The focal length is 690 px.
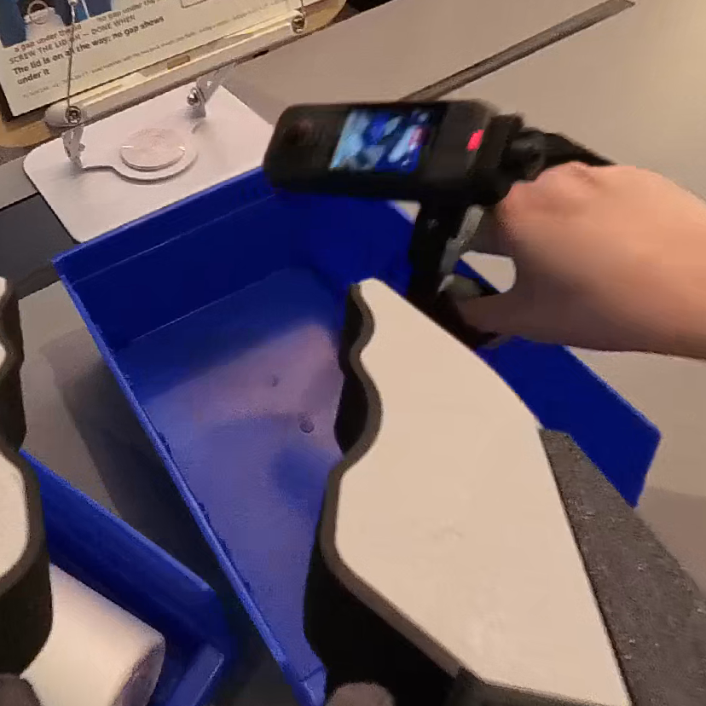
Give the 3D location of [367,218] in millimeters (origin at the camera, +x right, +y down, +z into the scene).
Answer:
(4, -93, 483)

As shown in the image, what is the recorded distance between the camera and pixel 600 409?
398 millimetres

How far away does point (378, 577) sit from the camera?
74mm

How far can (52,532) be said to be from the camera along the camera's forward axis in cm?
38.3

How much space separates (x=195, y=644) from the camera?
13.98 inches

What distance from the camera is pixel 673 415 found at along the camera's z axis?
1.650 feet

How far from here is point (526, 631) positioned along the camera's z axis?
7.3cm

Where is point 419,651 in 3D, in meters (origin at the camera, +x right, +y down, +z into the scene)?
(0.005, 0.028, 0.069)

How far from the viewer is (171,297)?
0.499m

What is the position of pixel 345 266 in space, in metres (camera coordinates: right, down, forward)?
(-0.012, -0.066, 0.525)

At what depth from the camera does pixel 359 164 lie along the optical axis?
0.324 meters

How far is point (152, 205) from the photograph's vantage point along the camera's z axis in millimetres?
584
